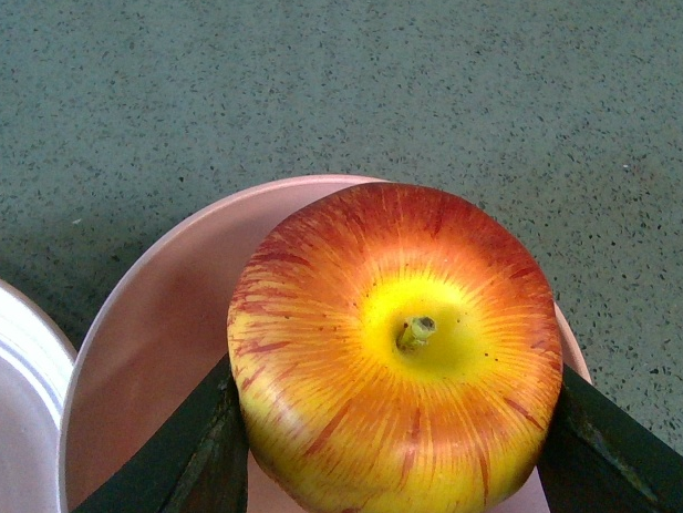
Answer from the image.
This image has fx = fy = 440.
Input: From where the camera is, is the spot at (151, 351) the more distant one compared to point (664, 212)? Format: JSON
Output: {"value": false}
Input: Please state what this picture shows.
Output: The picture shows a red and yellow apple between two dark gripper fingers, above a pink round dish on a speckled grey surface.
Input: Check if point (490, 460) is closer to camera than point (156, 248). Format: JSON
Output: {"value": true}
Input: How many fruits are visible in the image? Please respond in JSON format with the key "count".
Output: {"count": 1}
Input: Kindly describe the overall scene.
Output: A red and yellow apple with a short stem is positioned between the dark fingers of a gripper, above a round pink dish. Part of another pale, rounded dish is visible at the left edge. Both dishes rest on a grey-green surface covered in dark speckles.
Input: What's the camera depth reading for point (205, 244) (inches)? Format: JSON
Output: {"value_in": 5.0}
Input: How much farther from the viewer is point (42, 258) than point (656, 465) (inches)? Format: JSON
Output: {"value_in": 4.3}
